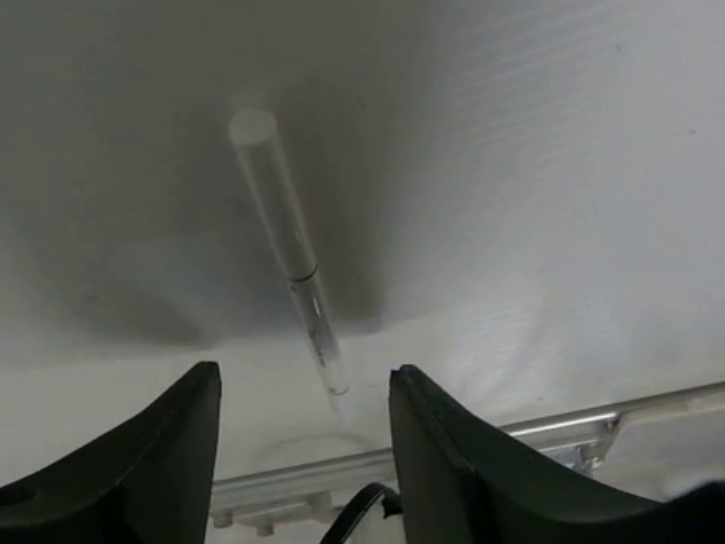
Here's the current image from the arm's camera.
Say the depth of point (286, 456).
[A] 7.3 cm
[B] 11.3 cm
[C] 17.4 cm
[D] 26.9 cm
-> [D]
Estimate how far point (430, 219) lies from point (300, 429) in the physical scene.
[A] 14.0 cm
[B] 43.5 cm
[C] 20.4 cm
[D] 29.8 cm
-> [A]
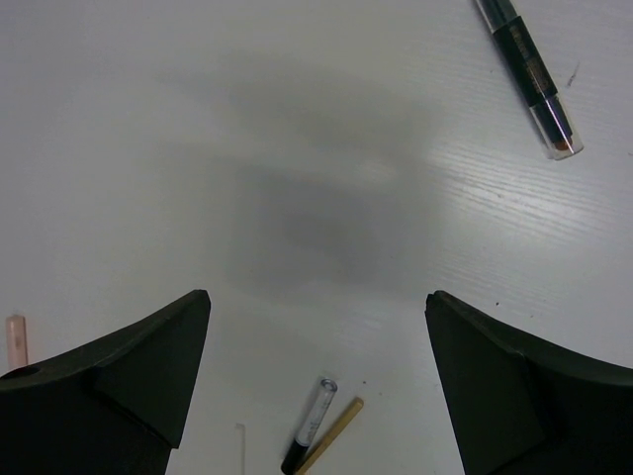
Say the depth of point (312, 204).
[A] 12.9 cm
[B] 27.4 cm
-> [B]
Estimate how far point (144, 245) lies from point (286, 41) in the physical scene.
[A] 18.7 cm
[B] 10.7 cm
-> [A]
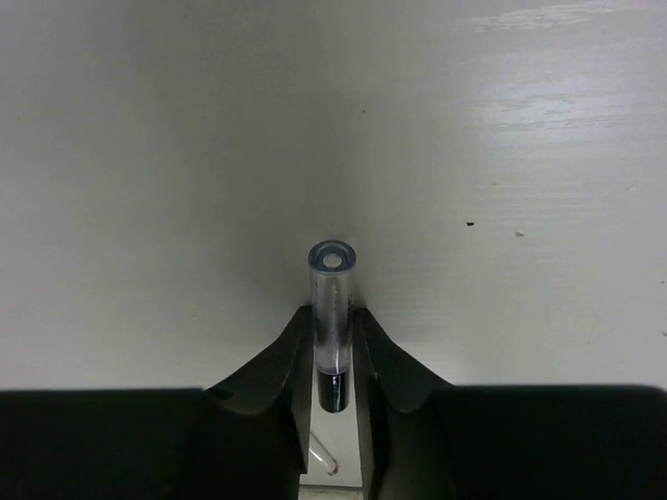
Say the depth of point (597, 195).
[A] 38.9 cm
[B] 20.1 cm
[C] 10.4 cm
-> [C]
Estimate how far point (4, 319) lies from point (335, 99) in the physical scene.
[A] 8.7 cm
[B] 32.1 cm
[C] 16.7 cm
[D] 4.5 cm
-> [C]
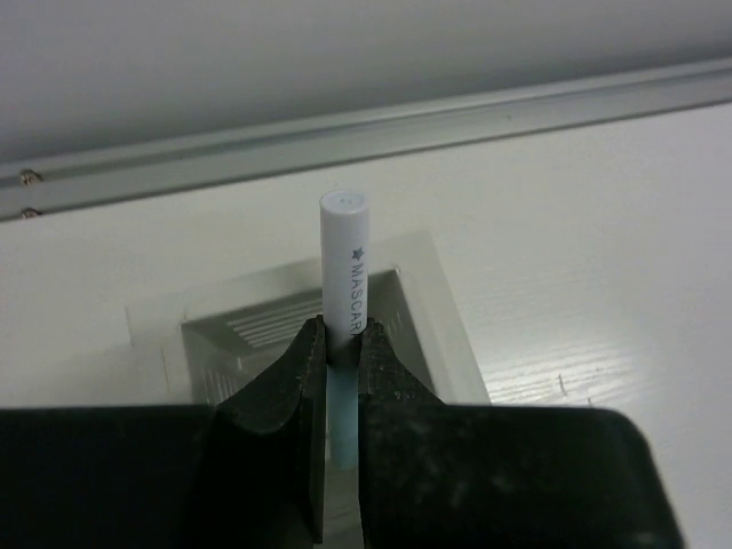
Say the depth of point (523, 345).
[A] 48.6 cm
[B] 28.6 cm
[C] 9.9 cm
[D] 16.8 cm
-> [B]
Estimate how far point (159, 96) lies from point (432, 390) in the physical scene.
[A] 4.3 cm
[B] 14.9 cm
[C] 27.9 cm
[D] 8.0 cm
-> [C]
